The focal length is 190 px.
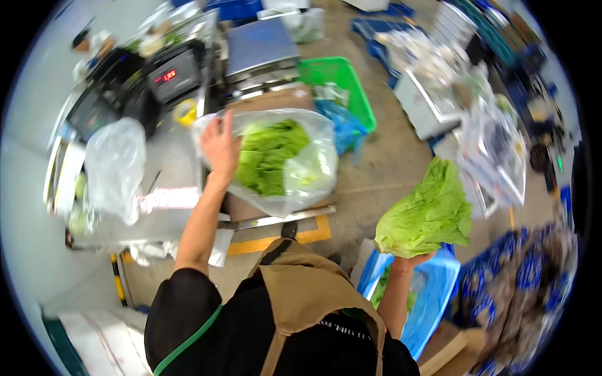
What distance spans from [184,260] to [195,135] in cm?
27.9

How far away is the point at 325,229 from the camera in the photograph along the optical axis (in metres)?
1.309

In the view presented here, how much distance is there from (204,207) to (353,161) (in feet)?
3.766

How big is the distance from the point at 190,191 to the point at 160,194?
14.5 cm

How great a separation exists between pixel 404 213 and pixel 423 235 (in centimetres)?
5.8

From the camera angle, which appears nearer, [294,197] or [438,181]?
[438,181]

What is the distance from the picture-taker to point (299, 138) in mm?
607

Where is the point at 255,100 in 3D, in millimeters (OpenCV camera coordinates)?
(-184, -438, 857)

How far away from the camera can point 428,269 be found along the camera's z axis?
752 millimetres

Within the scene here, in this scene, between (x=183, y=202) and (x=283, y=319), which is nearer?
(x=283, y=319)

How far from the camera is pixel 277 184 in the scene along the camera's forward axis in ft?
2.065

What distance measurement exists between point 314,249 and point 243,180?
2.694 feet

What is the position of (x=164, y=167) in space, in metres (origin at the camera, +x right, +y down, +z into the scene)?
(-0.527, -0.093, 0.660)

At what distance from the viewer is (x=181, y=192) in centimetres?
61.9

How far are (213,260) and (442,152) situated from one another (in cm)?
155.9

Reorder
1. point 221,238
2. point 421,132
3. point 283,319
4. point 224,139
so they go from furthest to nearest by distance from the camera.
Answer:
point 421,132 > point 221,238 > point 224,139 > point 283,319

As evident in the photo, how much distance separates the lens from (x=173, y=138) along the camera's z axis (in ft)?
2.221

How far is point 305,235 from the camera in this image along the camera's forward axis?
4.373 feet

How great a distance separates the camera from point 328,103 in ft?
4.631

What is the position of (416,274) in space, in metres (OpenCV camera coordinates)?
(0.631, 0.432, 0.771)

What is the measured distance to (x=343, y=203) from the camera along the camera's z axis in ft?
4.397

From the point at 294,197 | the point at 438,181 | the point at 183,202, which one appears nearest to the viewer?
the point at 438,181

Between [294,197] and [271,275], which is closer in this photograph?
[271,275]
